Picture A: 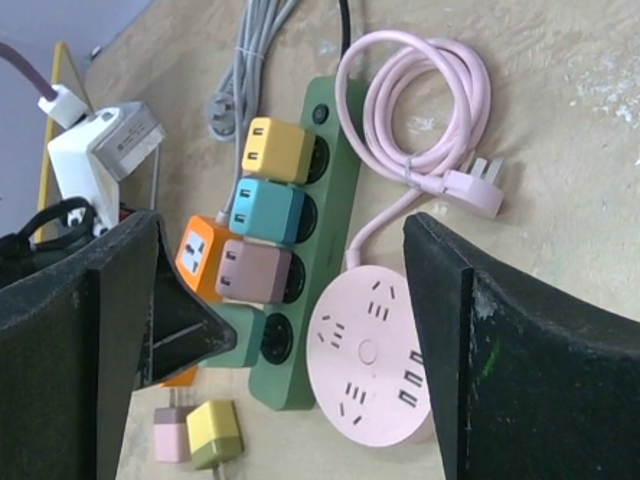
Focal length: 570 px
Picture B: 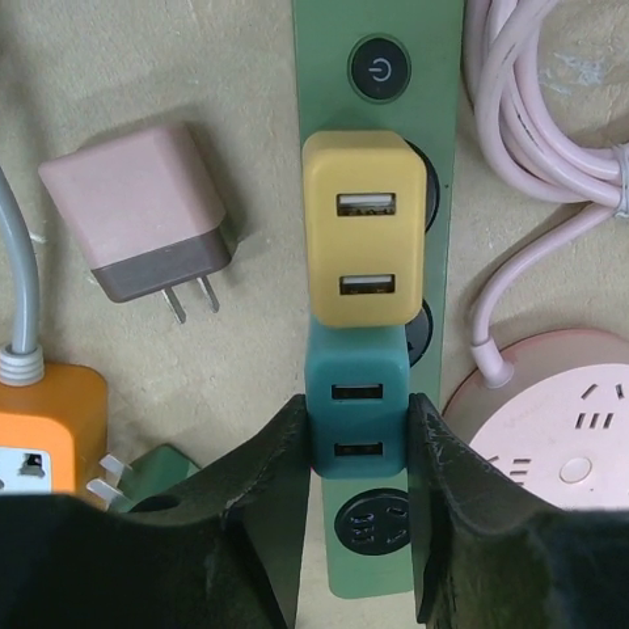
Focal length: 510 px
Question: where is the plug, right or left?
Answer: left

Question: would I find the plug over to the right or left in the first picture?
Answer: right

